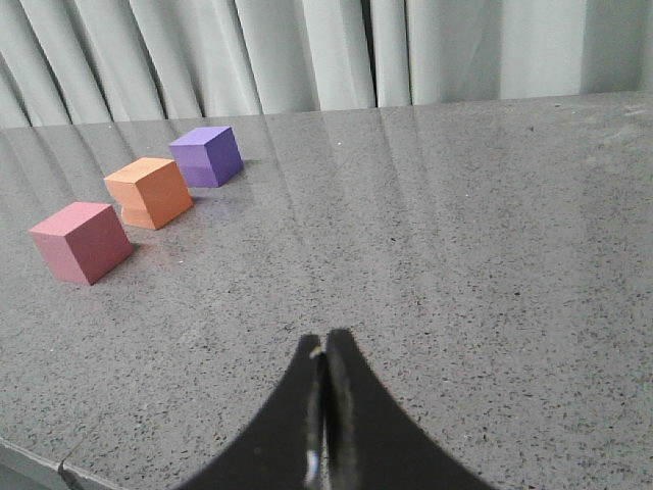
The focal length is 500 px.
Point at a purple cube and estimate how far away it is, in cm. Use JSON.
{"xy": [207, 156], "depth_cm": 62.5}
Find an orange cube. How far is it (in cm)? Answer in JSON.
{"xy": [150, 191], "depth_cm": 56.0}
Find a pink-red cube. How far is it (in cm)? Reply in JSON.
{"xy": [83, 241], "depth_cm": 48.6}
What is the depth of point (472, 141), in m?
0.599
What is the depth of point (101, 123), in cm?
109.1
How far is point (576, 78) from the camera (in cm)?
65.4
